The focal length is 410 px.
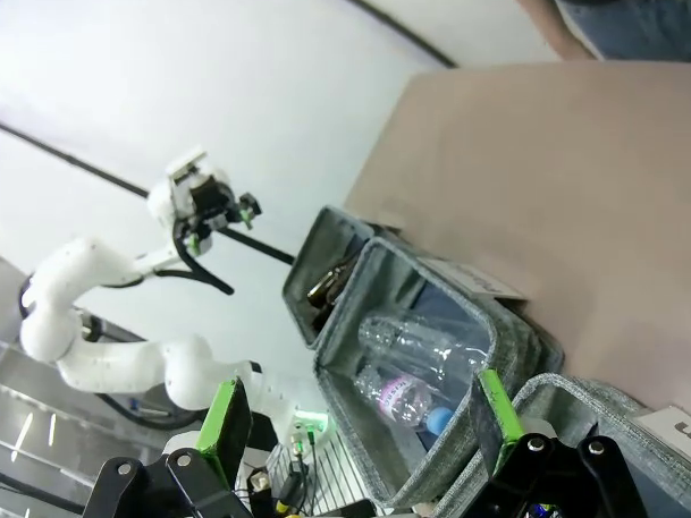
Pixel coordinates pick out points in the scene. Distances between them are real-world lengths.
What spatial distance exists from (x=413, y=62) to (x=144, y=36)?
3.057 ft

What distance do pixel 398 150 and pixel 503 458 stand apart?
82.3cm

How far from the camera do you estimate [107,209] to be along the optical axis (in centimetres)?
132.9

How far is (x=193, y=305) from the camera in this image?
1595mm

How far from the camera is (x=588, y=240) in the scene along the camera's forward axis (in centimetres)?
37.6

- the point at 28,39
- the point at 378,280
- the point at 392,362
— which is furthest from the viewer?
the point at 28,39

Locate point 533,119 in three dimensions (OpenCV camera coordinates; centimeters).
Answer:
(26.3, -19.6, 51.5)

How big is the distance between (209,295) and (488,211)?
1274 millimetres

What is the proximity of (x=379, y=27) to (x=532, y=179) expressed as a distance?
1.08 m

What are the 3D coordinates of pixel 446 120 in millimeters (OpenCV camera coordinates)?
(189, -261, 733)

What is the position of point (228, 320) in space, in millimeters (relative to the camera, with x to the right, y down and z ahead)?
(-484, 253, 1652)

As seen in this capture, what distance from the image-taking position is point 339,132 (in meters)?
1.39

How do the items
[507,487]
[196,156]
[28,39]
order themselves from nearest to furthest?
[507,487] → [196,156] → [28,39]

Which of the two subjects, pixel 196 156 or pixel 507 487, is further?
pixel 196 156

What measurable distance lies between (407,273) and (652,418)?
1.329 feet

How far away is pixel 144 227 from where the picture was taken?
1378 millimetres

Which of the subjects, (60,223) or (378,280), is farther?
(60,223)

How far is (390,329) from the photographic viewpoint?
19.74 inches

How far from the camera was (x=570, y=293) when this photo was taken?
374 mm

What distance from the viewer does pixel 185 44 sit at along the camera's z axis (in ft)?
3.70

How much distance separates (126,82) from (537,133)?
4.015ft

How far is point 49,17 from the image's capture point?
0.93 meters

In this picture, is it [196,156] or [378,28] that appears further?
[378,28]
